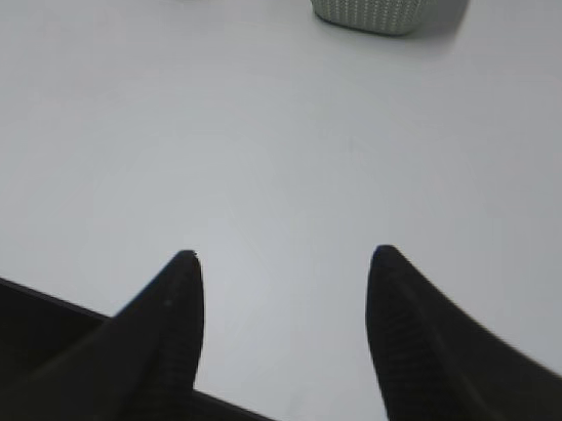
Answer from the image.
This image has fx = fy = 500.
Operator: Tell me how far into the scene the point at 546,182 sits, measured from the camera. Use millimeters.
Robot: The point at 546,182 sits about 410 mm away.
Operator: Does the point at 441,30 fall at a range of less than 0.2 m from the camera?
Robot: no
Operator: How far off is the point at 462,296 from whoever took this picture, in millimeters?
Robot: Maybe 357 mm.
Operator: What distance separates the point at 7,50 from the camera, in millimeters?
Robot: 514 mm from the camera.
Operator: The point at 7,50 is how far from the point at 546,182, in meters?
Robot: I get 0.524 m.
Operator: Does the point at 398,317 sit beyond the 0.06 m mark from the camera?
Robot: yes
